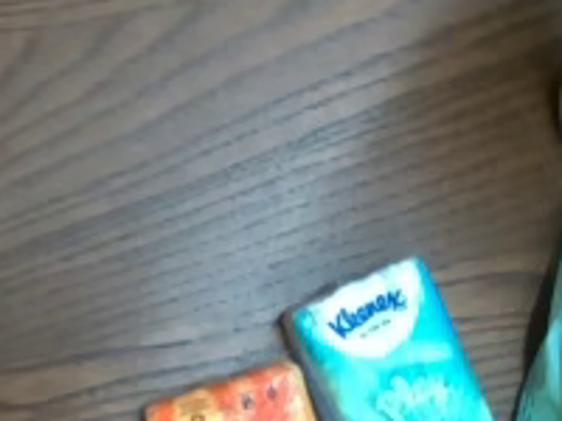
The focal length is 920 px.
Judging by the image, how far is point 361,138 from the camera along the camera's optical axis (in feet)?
1.138

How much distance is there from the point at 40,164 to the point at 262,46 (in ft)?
0.309

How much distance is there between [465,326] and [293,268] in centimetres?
6.7

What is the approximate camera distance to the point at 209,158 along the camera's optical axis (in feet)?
1.106

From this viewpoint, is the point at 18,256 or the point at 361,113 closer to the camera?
the point at 18,256

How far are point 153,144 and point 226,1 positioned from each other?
63 mm

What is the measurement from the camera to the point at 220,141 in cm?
33.9

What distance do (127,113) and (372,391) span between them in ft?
0.437

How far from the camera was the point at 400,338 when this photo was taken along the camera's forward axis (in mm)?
304

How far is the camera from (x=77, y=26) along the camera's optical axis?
0.339m

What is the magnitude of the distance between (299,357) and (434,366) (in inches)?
1.77

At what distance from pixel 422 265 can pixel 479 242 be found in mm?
41

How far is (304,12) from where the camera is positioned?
1.157ft

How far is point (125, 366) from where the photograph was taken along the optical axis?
1.049ft

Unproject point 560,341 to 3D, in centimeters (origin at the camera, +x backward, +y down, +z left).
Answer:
(-32.2, 4.6, -9.7)

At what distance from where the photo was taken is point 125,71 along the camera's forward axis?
0.338 metres

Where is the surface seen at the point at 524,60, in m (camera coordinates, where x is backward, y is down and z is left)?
(-0.362, -0.058, -0.094)

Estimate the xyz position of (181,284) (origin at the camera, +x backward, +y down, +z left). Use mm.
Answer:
(-328, 27, 36)

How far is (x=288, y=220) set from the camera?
0.337 m

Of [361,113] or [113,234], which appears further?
[361,113]
